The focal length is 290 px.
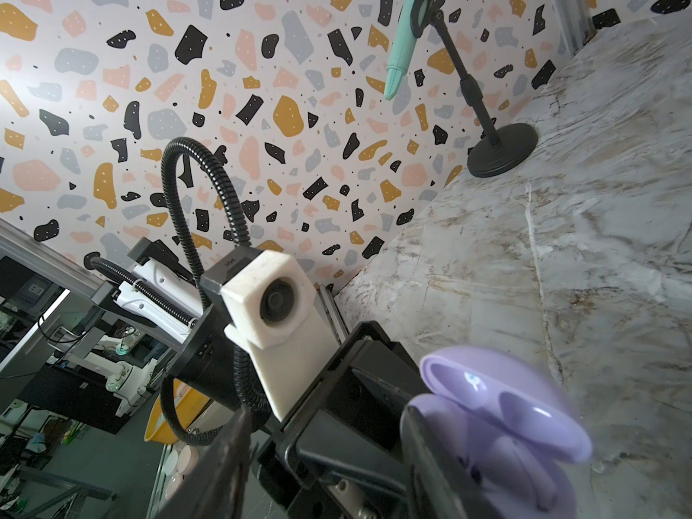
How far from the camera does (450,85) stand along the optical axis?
24.02 inches

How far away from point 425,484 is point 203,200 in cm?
59.1

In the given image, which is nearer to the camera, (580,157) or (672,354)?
(672,354)

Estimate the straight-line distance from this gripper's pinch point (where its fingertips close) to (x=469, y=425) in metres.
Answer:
0.047

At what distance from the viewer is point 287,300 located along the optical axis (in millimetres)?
132

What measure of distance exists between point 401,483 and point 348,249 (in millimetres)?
588

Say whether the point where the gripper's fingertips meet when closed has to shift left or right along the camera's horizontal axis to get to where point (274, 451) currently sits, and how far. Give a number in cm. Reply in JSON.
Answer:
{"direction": "left", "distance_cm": 2.9}

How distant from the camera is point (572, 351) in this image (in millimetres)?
310

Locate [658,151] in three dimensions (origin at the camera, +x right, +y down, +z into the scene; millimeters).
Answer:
(375, -123, 377)

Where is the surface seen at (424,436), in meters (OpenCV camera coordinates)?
(0.020, 0.044, 0.080)

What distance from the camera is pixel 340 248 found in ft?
2.225

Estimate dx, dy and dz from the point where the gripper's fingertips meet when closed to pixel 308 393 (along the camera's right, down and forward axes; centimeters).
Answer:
(-1.4, 1.9, 6.4)

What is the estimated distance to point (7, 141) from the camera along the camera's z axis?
1.415ft

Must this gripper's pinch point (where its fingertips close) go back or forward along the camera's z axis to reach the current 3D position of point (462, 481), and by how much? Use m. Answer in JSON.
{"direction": "back", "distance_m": 0.028}

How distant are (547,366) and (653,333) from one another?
8.7 centimetres

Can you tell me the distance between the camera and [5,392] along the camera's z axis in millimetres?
604

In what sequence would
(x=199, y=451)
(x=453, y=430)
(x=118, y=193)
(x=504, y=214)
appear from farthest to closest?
(x=199, y=451) > (x=118, y=193) > (x=504, y=214) > (x=453, y=430)

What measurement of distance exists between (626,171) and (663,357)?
0.755ft

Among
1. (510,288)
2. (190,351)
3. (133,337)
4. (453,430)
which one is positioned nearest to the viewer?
(453,430)

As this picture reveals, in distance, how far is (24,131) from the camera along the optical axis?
43.4cm

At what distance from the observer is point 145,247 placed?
34.0 cm

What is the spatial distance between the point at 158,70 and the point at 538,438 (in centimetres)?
63.0

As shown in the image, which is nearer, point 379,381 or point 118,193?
point 379,381

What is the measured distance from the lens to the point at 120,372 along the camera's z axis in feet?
3.322

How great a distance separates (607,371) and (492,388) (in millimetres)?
280

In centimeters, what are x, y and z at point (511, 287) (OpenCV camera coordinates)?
(21.1, 3.4, 39.1)

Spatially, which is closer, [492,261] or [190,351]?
[190,351]
